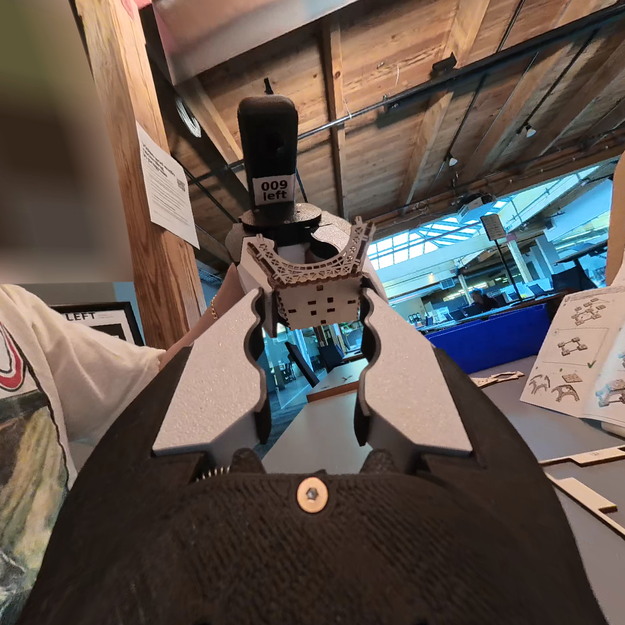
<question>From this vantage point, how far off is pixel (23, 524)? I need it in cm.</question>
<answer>Pixel (23, 524) sits about 20.5 centimetres away.</answer>
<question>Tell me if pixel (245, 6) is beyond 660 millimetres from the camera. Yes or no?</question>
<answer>Yes.</answer>
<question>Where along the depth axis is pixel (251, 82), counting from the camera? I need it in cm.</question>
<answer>I'd estimate 246.7 centimetres.</answer>
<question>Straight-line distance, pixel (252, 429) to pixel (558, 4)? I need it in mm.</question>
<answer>Just about 4690 millimetres.</answer>
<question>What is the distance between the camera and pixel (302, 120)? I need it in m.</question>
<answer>I'd say 3.005 metres.</answer>
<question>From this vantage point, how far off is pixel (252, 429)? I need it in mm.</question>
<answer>I'd estimate 71 millimetres.</answer>
